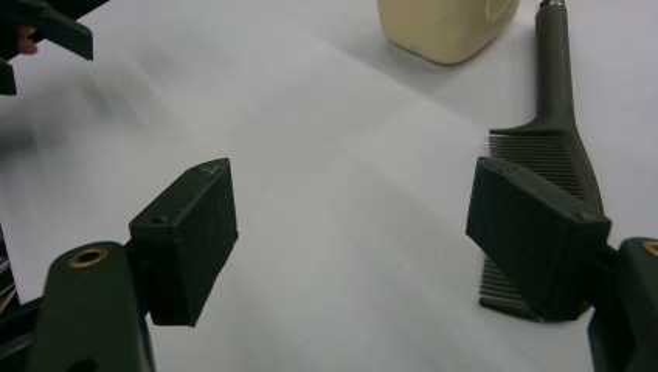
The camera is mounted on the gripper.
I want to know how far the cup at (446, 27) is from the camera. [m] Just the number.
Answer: 0.217
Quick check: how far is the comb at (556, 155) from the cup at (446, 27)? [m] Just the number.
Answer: 0.105
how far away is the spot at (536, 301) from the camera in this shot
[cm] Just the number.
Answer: 7.8
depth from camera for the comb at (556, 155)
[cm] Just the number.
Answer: 18.4
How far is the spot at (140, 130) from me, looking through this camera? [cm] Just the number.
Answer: 29.3
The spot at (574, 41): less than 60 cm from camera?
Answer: Yes
